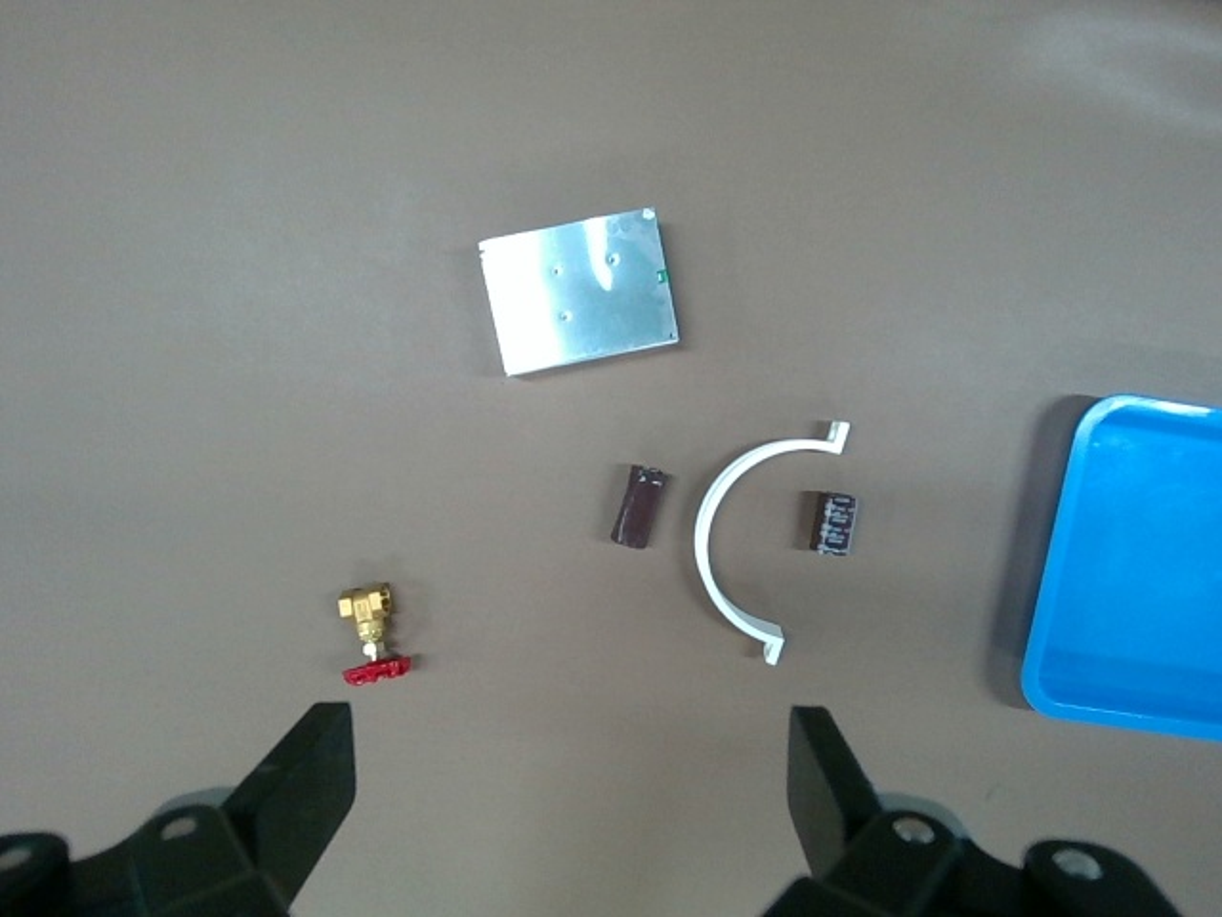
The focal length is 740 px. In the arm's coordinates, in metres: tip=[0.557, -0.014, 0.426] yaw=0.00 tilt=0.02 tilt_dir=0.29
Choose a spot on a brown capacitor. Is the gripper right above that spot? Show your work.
Brown capacitor: pixel (642, 509)
Where the gripper would land: (593, 500)
Error right in the picture ~ 0.038 m
Error up in the picture ~ -0.003 m
Picture right, in the arm's axes = (cos(yaw), sin(yaw)) = (cos(0.00), sin(0.00)) = (1.000, 0.000)
Picture up, in the arm's axes = (-sin(yaw), cos(yaw)) = (0.000, 1.000)
Move = error right * picture right + error up * picture up = 0.038 * (1.000, 0.000) + (-0.003) * (0.000, 1.000) = (0.038, -0.003) m
Goal = tip + move = (0.557, -0.014) + (0.038, -0.003) = (0.595, -0.017) m
Length of the move = sqrt(0.038**2 + (-0.003)**2) = 0.038 m
Lined up (within 0.02 m)? 0.038 >= 0.02, so no
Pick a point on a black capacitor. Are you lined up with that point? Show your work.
Black capacitor: pixel (827, 520)
Where the gripper would land: (593, 500)
Error right in the picture ~ 0.181 m
Error up in the picture ~ -0.015 m
Picture right, in the arm's axes = (cos(yaw), sin(yaw)) = (cos(0.00), sin(0.00)) = (1.000, 0.000)
Picture up, in the arm's axes = (-sin(yaw), cos(yaw)) = (0.000, 1.000)
Move = error right * picture right + error up * picture up = 0.181 * (1.000, 0.000) + (-0.015) * (0.000, 1.000) = (0.181, -0.015) m
Goal = tip + move = (0.557, -0.014) + (0.181, -0.015) = (0.738, -0.029) m
Length of the move = sqrt(0.181**2 + (-0.015)**2) = 0.182 m
Lined up (within 0.02 m)? 0.182 >= 0.02, so no
